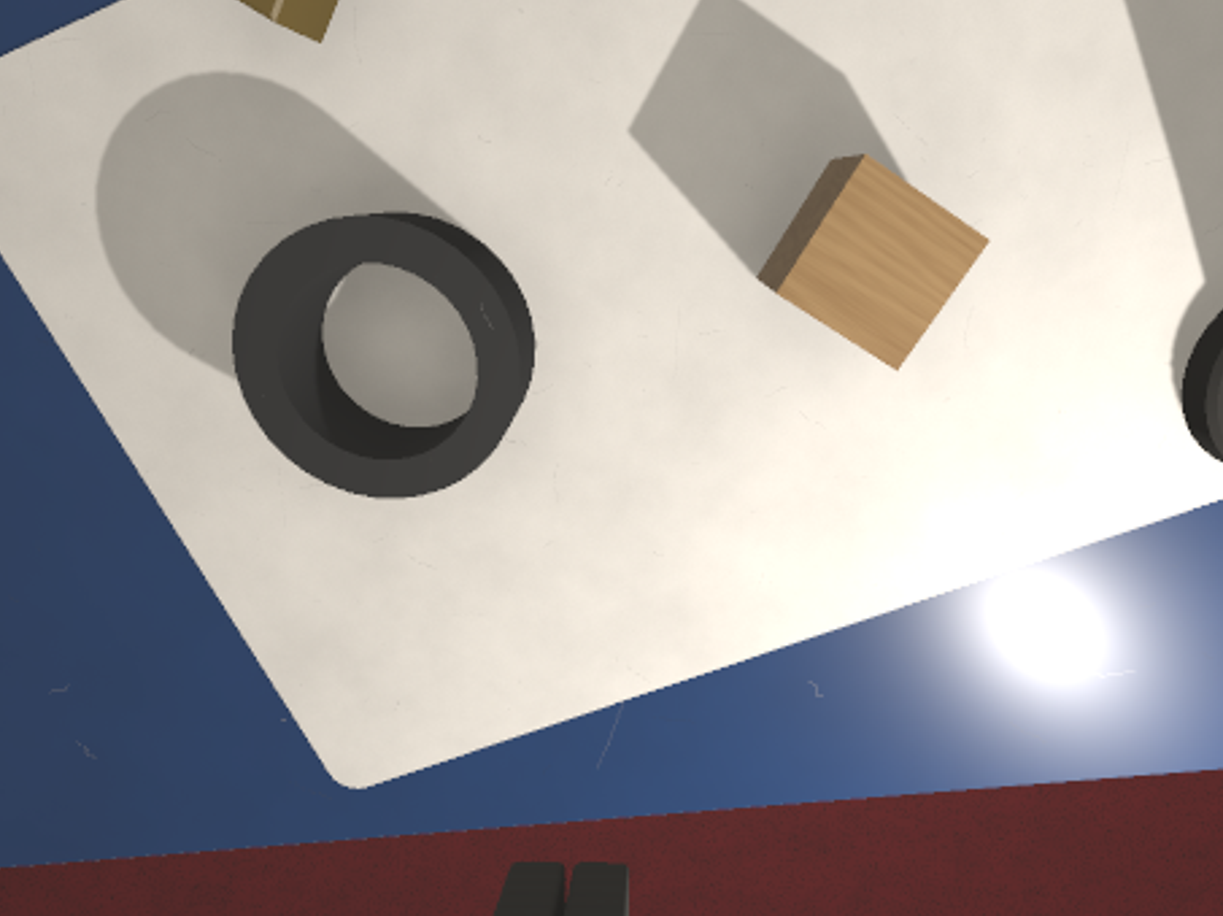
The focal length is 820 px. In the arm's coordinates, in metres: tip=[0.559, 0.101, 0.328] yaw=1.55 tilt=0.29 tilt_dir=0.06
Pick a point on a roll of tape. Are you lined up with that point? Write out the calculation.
Roll of tape: at (309, 385)
Spot straight below the gripper: (621, 378)
Offset right in the image ≈ -0.128 m
Offset up in the image ≈ 0.003 m
Image right, in the arm's axes = (cos(yaw), sin(yaw)) = (cos(1.55), sin(1.55)) = (0.021, 1.000)
Image up, in the arm's axes = (-sin(yaw), cos(yaw)) = (-1.000, 0.021)
Move = offset right · image right + offset up · image up = -0.128 · (0.021, 1.000) + 0.003 · (-1.000, 0.021) = (-0.006, -0.128) m
Goal = tip + move = (0.559, 0.101) + (-0.006, -0.128) = (0.553, -0.027) m
Length of the move = √((-0.006)² + (-0.128)²) = 0.128 m
Lined up (within 0.02 m)? 0.128 ≥ 0.02, so no
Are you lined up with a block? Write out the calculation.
Block: at (870, 258)
Spot straight below the gripper: (621, 378)
Offset right in the image ≈ 0.092 m
Offset up in the image ≈ 0.057 m
Image right, in the arm's axes = (cos(yaw), sin(yaw)) = (cos(1.55), sin(1.55)) = (0.021, 1.000)
Image up, in the arm's axes = (-sin(yaw), cos(yaw)) = (-1.000, 0.021)
Move = offset right · image right + offset up · image up = 0.092 · (0.021, 1.000) + 0.057 · (-1.000, 0.021) = (-0.055, 0.093) m
Goal = tip + move = (0.559, 0.101) + (-0.055, 0.093) = (0.504, 0.194) m
Length of the move = √((-0.055)² + 0.093²) = 0.108 m
Lined up (within 0.02 m)? 0.108 ≥ 0.02, so no
